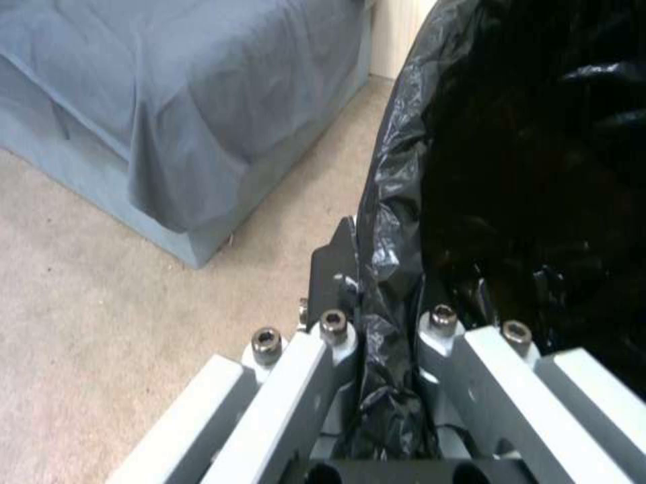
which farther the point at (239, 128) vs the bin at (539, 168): point at (239, 128)
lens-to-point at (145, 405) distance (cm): 49
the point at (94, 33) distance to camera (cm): 52
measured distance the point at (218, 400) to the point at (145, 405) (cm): 50
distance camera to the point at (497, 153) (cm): 18
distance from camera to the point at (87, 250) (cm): 69
